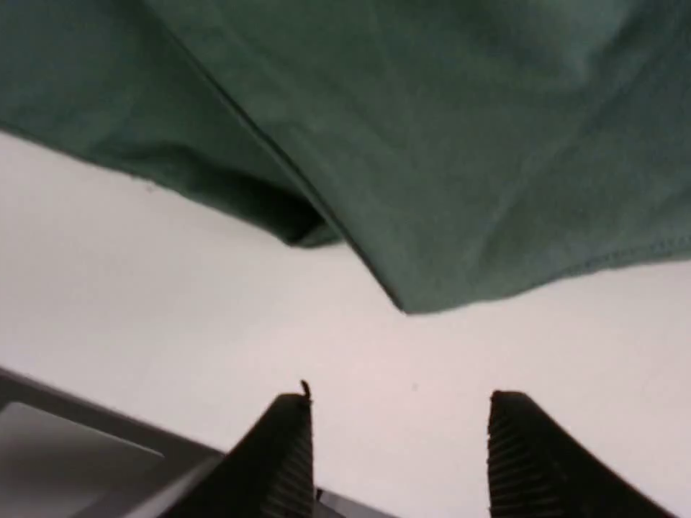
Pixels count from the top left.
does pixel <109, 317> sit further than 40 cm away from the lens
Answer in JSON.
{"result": false}

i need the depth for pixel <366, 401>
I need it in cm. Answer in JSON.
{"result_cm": 21.6}

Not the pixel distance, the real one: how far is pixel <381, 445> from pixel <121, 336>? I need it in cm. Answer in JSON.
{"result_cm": 9.4}

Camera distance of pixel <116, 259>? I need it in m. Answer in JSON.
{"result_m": 0.208}

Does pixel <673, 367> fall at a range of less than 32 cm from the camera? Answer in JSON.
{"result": true}

